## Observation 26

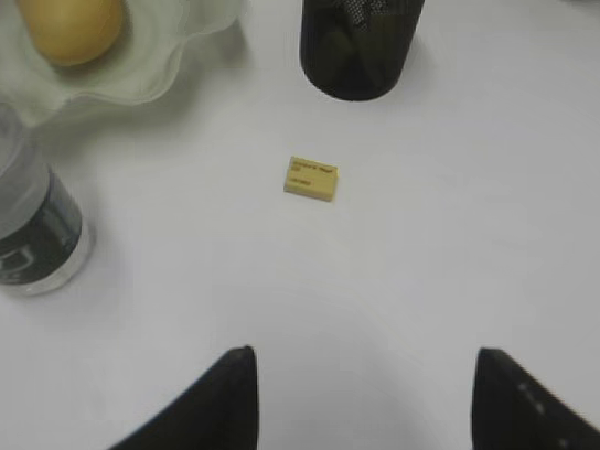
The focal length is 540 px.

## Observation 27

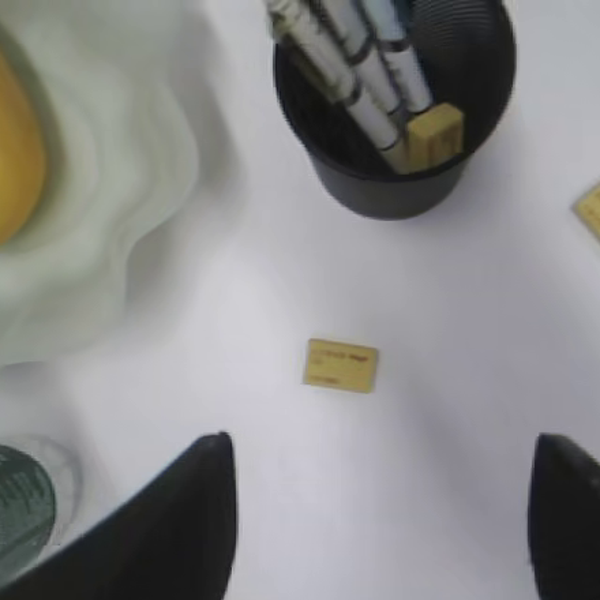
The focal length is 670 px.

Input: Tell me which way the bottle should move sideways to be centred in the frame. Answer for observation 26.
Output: right
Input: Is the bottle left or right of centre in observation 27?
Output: left
